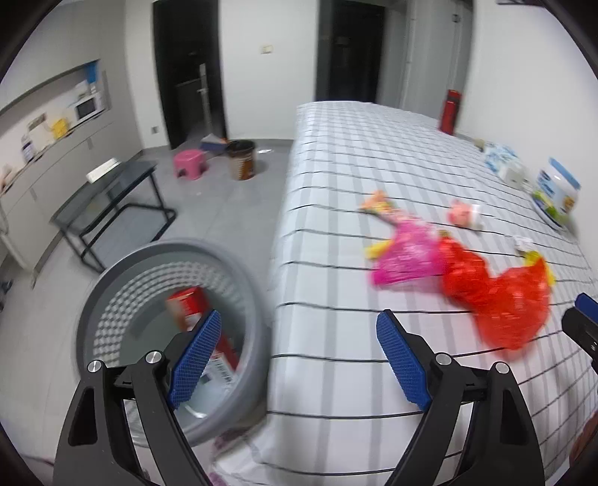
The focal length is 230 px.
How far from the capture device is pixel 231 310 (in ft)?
1.107

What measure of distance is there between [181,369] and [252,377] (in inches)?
4.83

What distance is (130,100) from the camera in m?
1.727

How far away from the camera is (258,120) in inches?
81.97

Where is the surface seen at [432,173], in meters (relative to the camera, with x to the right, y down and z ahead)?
(0.268, -0.155, 0.391)

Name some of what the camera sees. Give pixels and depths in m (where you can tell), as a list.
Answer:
- bag [497, 295]
- grey basket [112, 284]: 0.246 m
- red box [189, 299]: 0.295 m

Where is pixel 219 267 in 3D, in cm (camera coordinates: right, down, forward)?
(-10.4, 2.3, 28.4)

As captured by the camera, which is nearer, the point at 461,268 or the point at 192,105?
the point at 461,268

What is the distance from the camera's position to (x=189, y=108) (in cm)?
236.0

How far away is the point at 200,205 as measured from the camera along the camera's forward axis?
152.3cm

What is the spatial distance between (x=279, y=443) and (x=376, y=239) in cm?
22.5

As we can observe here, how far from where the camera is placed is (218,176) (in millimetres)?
1786

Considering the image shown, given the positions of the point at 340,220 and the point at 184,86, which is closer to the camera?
the point at 340,220

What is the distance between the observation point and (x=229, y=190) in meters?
1.640

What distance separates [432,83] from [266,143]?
180.1cm

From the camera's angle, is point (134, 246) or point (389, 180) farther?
point (134, 246)

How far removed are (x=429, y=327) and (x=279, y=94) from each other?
2.311m

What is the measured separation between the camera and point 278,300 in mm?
209
